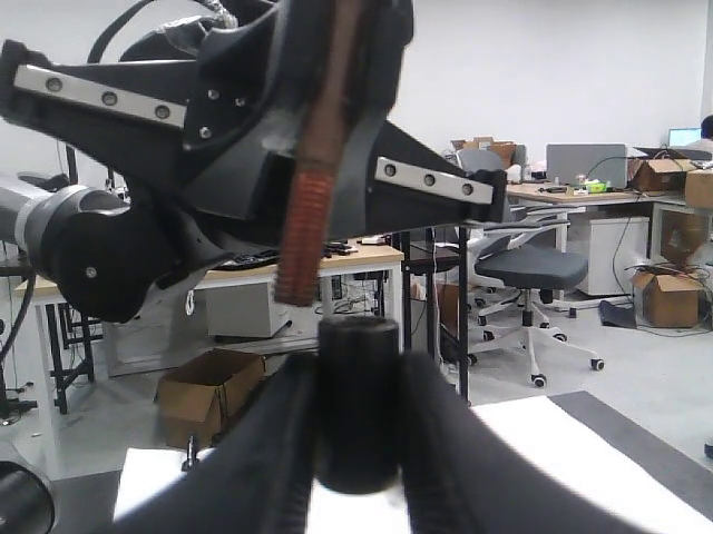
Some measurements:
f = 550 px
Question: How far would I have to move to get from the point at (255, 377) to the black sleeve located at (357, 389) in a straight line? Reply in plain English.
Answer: It's about 2.21 m.

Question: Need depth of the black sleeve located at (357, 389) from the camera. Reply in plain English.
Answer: That's 0.11 m.

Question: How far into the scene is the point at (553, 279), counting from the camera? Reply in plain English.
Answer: I'd estimate 2.47 m.

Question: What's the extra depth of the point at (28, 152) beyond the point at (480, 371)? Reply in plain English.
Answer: By about 0.91 m.

